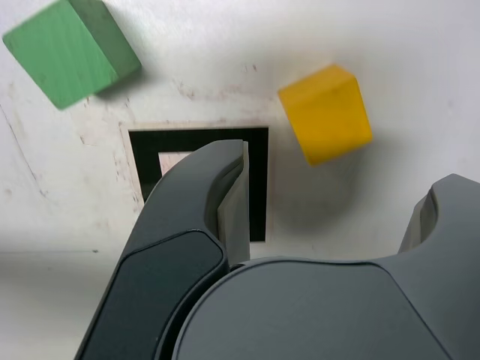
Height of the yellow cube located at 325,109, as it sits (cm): 4
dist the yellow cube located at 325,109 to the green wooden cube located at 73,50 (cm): 13
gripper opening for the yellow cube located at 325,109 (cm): 4
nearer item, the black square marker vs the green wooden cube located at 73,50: green wooden cube
